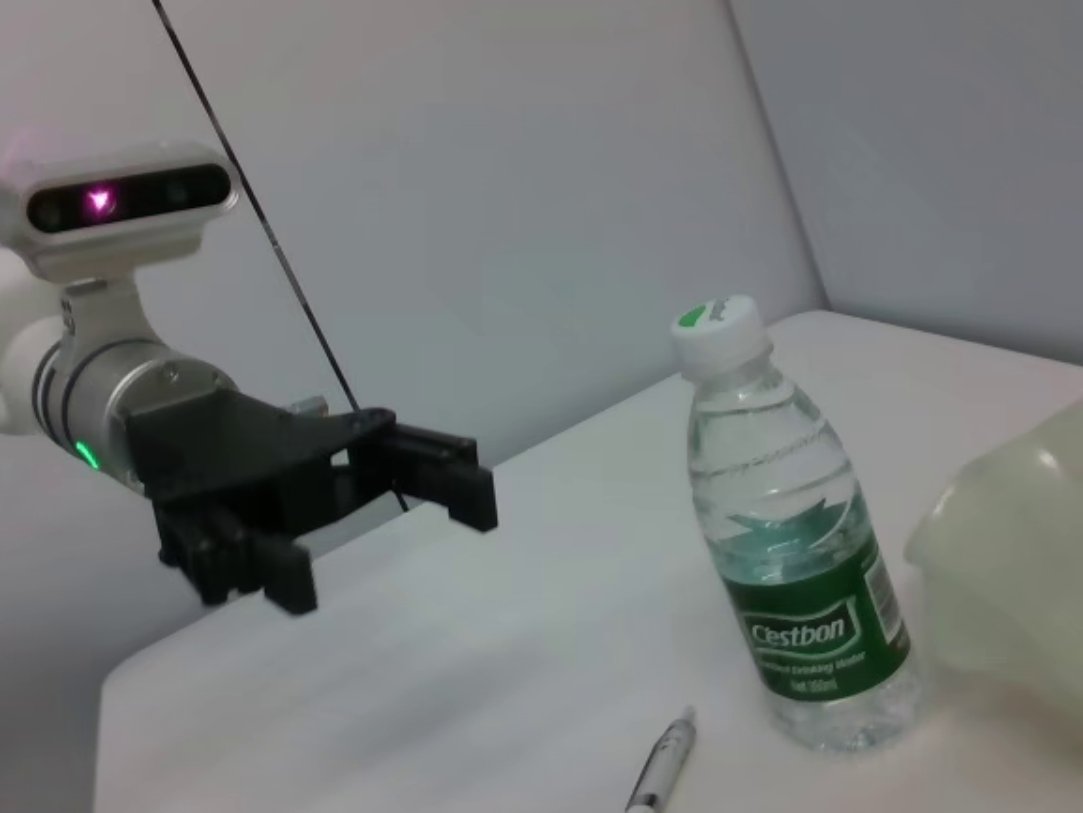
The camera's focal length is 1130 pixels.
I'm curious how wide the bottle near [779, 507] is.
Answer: 5.7 centimeters
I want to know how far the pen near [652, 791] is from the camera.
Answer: 45.0 centimeters
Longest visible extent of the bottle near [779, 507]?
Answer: 18.1 centimeters
